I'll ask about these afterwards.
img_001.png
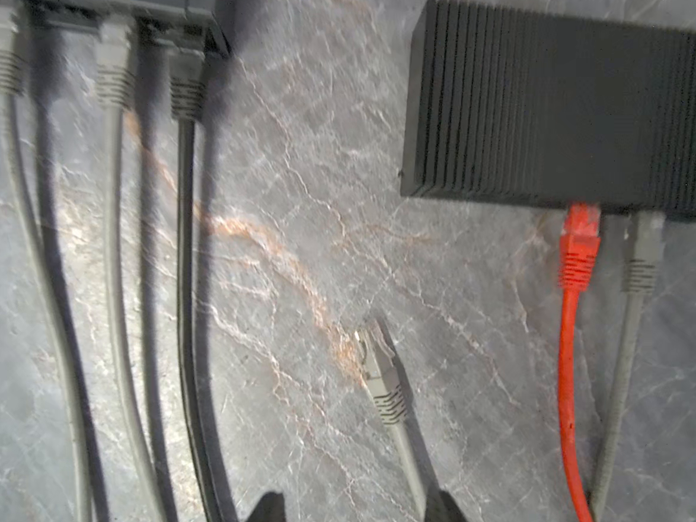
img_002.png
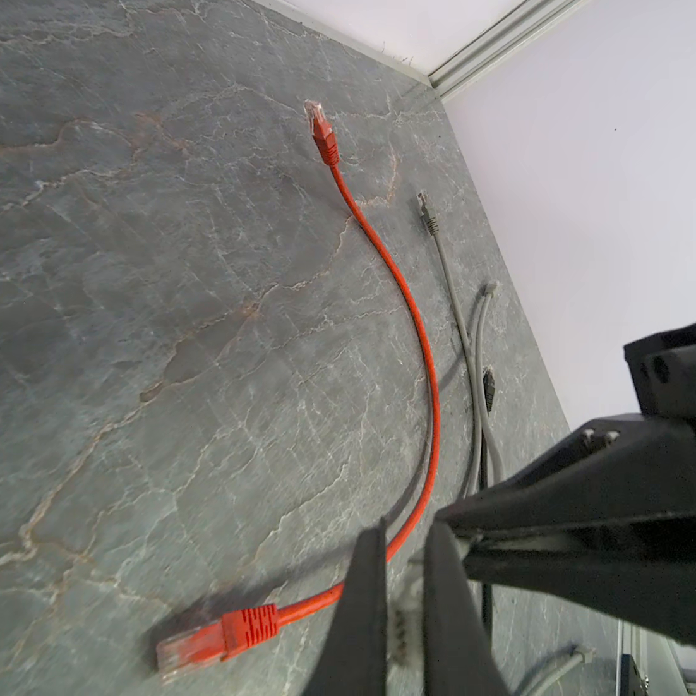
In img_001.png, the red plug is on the right.
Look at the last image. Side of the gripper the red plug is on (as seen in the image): left
